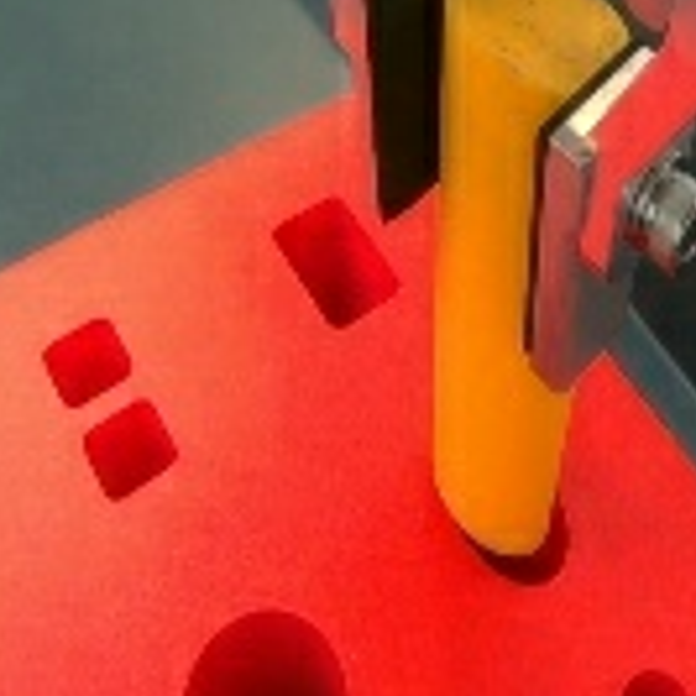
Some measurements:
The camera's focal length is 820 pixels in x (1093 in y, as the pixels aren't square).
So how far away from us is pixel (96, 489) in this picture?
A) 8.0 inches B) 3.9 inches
A)

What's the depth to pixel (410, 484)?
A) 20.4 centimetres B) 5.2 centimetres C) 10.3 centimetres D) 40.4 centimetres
A)

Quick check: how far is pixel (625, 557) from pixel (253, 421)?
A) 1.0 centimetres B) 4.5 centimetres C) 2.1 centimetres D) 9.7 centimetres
D)

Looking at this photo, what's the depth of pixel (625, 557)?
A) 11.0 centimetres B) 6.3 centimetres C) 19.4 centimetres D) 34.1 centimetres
C)

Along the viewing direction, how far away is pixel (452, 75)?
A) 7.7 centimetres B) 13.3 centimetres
B)

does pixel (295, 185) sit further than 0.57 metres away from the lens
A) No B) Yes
A)

